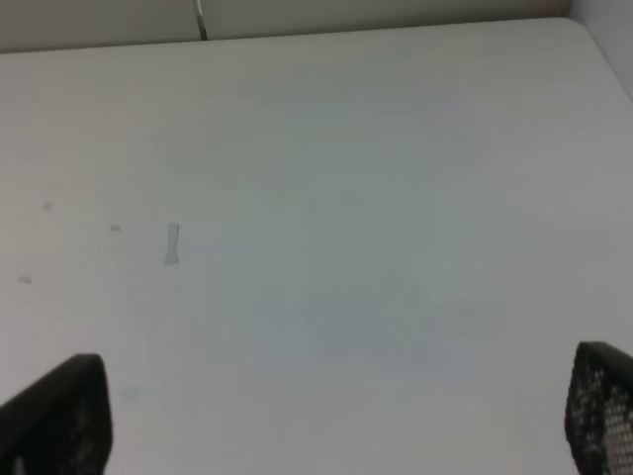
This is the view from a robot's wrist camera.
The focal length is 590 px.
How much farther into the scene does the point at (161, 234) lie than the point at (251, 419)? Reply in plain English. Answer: The depth gap between the point at (251, 419) and the farther point at (161, 234) is 9.6 centimetres.
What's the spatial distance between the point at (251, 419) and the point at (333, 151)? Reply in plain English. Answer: From the point at (251, 419) to the point at (333, 151) it is 25.5 centimetres.
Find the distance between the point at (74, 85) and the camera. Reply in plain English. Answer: From the look of it, the point at (74, 85) is 61.0 centimetres from the camera.
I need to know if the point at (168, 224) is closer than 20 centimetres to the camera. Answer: Nope.
